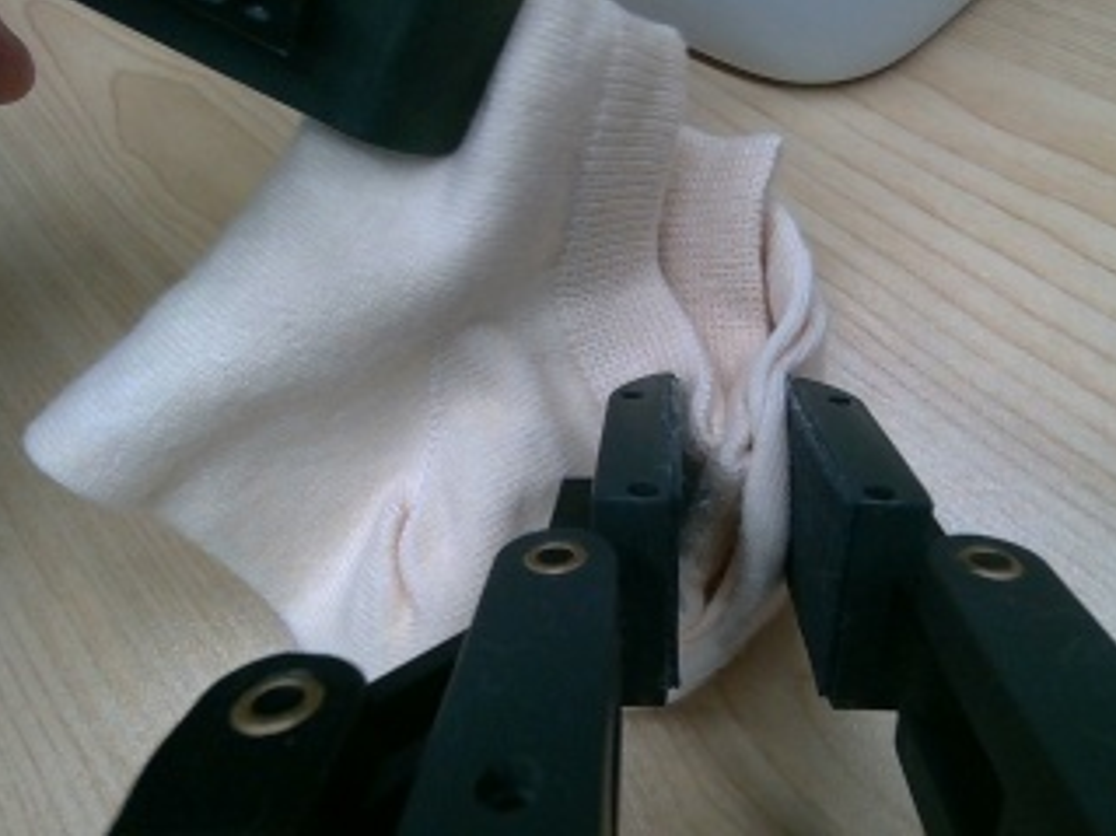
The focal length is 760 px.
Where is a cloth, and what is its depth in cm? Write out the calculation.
Pixel: (341, 407)
Endpoints: (274, 174), (764, 618)
Size in pixels = √((764 - 274)² + (618 - 174)²) = 661 px
Real size ≈ 7.5 cm
Depth = focal length × real size / size in pixels = 760 × 7.5 / 661 = 8.6 cm
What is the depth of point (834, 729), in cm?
10.0
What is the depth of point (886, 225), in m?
0.143
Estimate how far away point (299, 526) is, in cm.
9.6
